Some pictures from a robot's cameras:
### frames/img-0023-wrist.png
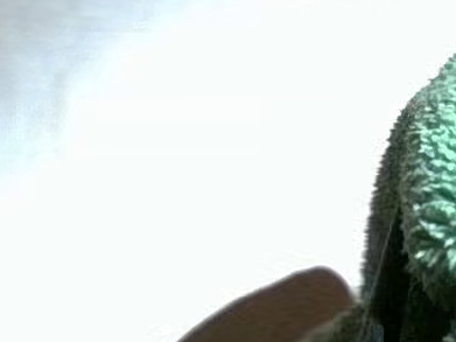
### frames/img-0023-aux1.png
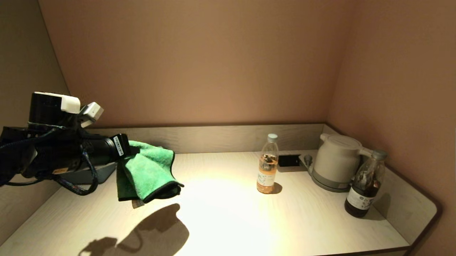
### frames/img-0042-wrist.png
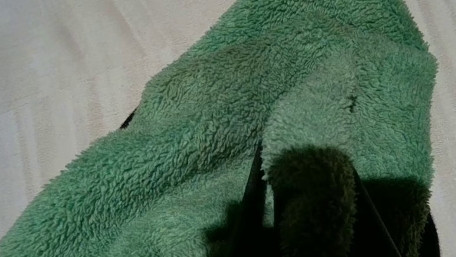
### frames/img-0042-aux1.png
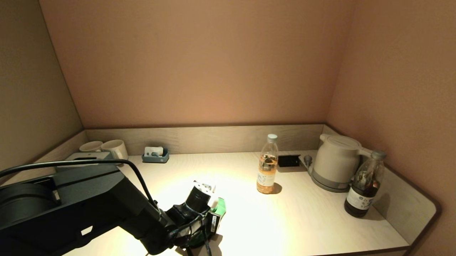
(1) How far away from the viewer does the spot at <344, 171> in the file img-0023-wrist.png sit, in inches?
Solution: 15.9 in
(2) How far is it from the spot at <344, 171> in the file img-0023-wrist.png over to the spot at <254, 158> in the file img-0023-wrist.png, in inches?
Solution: 1.9 in
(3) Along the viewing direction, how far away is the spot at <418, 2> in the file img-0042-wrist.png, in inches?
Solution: 5.1 in
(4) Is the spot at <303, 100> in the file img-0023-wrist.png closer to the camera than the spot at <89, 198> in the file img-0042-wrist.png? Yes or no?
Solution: no
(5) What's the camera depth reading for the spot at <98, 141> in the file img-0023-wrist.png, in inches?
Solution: 15.2 in
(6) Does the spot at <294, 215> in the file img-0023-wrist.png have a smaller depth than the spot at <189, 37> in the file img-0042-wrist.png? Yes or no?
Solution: no
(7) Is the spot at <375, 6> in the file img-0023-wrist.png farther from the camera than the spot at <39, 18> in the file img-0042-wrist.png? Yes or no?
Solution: yes
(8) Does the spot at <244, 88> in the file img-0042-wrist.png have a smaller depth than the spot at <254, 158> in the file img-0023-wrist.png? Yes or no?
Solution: yes
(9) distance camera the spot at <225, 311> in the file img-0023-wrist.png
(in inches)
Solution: 14.4 in
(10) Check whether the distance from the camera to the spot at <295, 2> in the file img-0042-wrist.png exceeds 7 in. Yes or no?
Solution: no
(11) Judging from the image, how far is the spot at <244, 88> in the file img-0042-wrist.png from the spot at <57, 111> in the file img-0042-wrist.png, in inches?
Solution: 2.7 in
